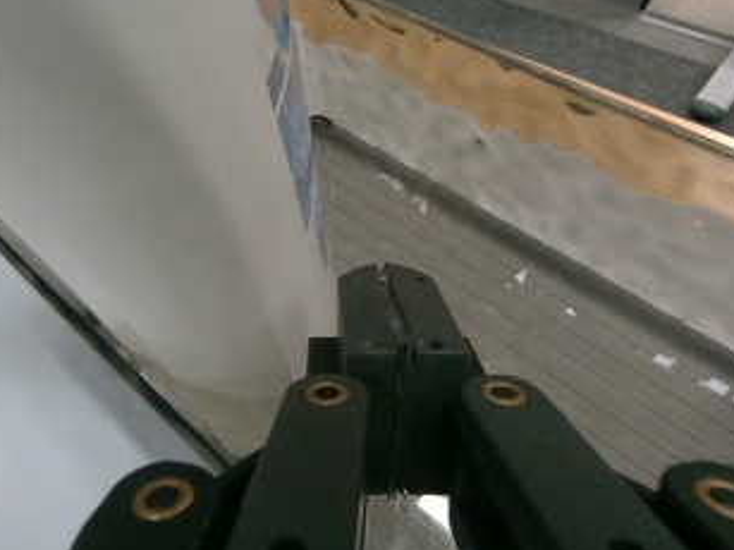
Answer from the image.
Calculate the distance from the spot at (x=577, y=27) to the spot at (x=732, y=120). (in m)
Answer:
Straight line: 0.456 meters.
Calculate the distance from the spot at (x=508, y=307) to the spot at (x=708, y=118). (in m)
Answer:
Straight line: 1.235 meters.
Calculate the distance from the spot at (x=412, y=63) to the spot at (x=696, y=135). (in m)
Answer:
Straight line: 0.102 meters.
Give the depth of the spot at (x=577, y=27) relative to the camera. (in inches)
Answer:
Approximately 54.8 inches.
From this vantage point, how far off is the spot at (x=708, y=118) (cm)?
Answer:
117.4 centimeters.
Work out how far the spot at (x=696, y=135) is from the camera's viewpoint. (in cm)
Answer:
Looks like 15.5 centimeters.
